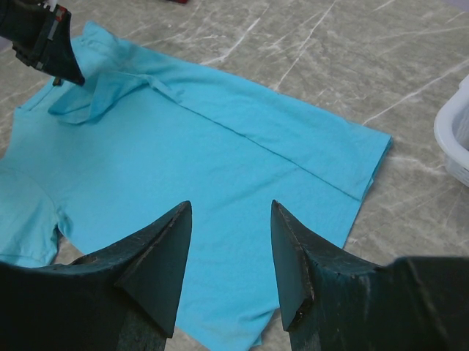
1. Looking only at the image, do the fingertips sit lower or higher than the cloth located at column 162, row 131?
Lower.
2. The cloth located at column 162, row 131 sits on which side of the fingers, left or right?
Left.
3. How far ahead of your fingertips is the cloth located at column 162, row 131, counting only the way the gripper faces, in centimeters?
26.4 centimeters.
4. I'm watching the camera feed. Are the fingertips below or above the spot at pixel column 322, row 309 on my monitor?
Above.
